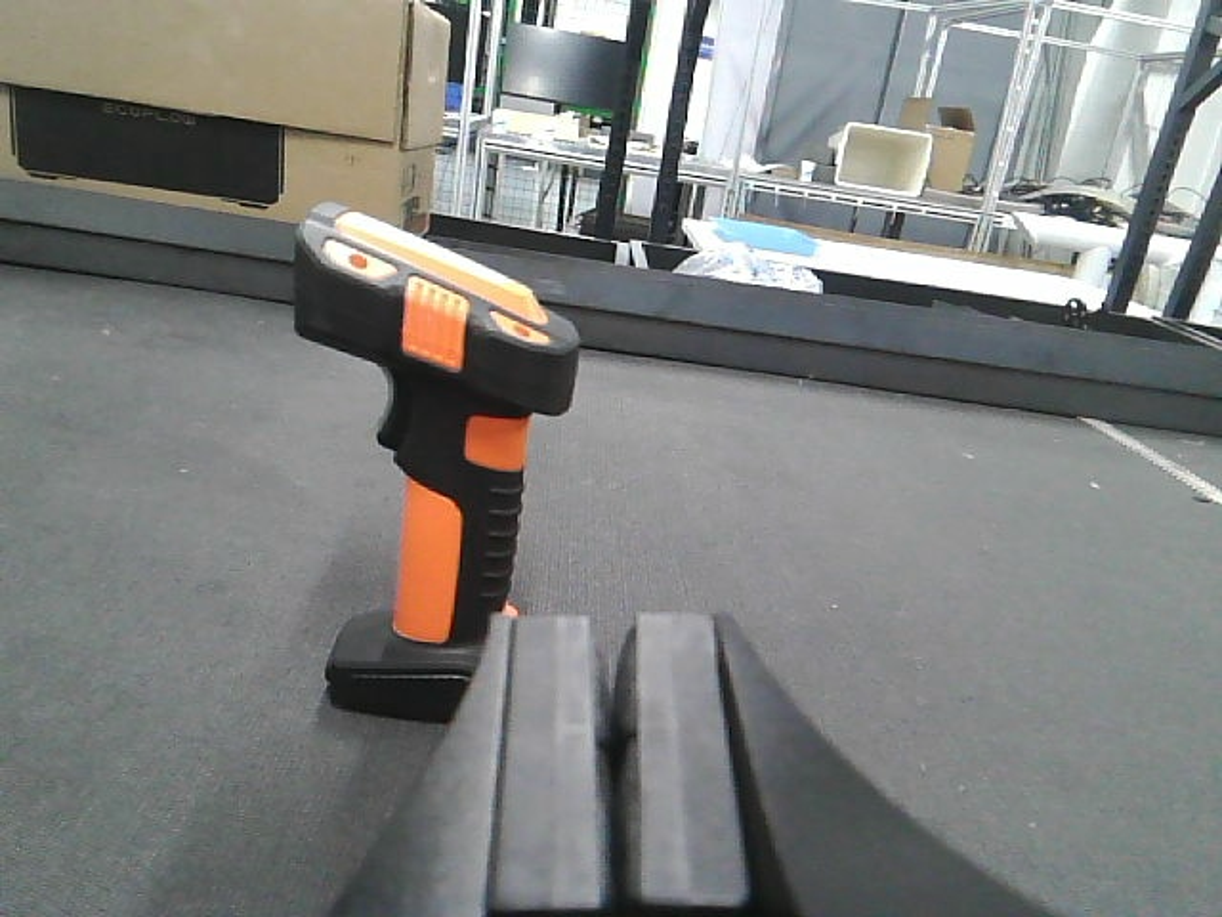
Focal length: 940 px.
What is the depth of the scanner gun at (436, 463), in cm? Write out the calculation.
Real span ≈ 18.2 cm
Opposite edges: (436, 243), (436, 717)
Span in the image = 717 - 243 = 474 px
Distance = focal length * real span / span in the image = 940 * 18.2 / 474 = 36.1 cm
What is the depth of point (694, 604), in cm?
48.8
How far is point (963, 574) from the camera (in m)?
0.572
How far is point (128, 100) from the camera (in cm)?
87.8
